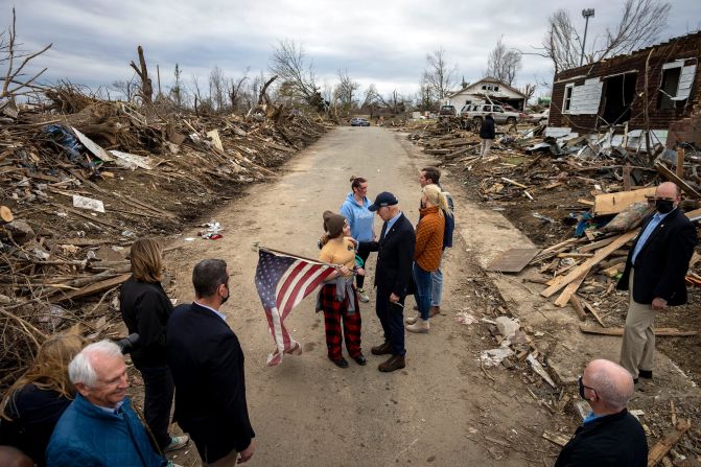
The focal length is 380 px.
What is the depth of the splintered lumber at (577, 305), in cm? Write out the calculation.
Edge pixels: (571, 294), (585, 319)
Actual size ≈ 41.0 cm
Apparent size = √((585 - 571)² + (319 - 294)²) = 29 px
Distance = focal length × actual size / apparent size = 380 × 41.0 / 29 = 537.2 cm
